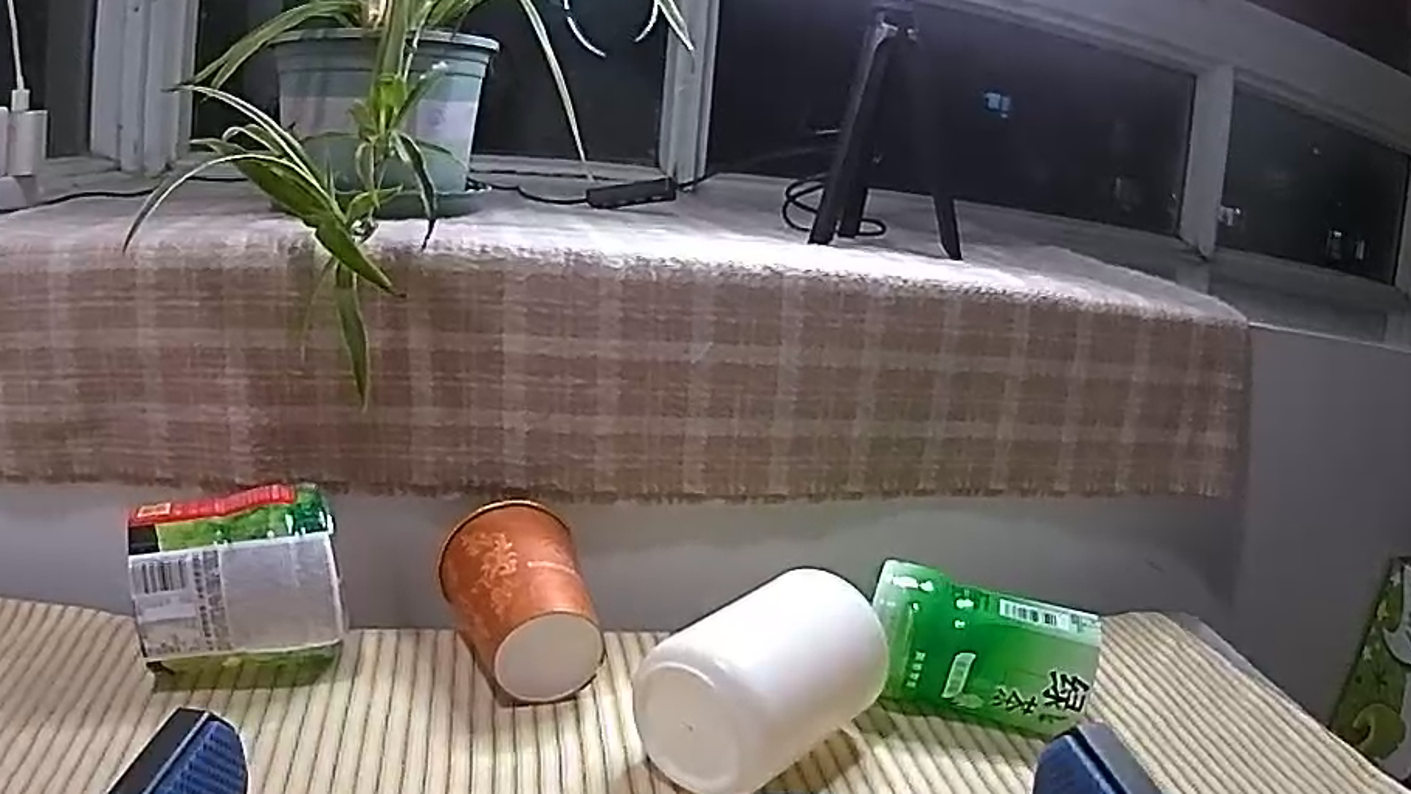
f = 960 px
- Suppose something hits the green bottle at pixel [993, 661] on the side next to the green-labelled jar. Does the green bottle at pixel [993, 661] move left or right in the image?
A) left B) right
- B
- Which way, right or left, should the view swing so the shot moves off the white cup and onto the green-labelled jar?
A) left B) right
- A
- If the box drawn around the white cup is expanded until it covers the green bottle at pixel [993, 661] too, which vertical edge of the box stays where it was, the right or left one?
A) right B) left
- B
